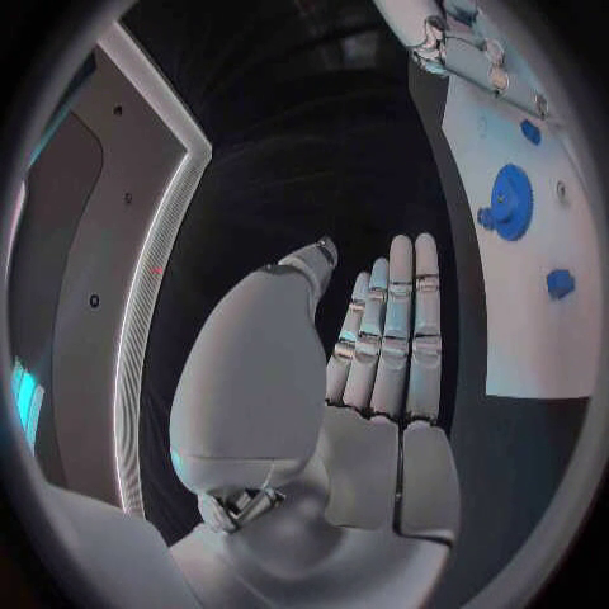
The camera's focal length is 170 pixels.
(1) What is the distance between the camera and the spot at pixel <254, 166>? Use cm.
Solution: 86.0cm
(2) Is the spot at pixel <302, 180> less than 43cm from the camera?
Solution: no
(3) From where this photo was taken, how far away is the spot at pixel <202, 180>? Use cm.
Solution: 113.1cm
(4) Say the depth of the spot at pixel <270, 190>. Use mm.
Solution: 736mm
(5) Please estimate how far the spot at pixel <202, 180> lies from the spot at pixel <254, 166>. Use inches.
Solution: 25.4in
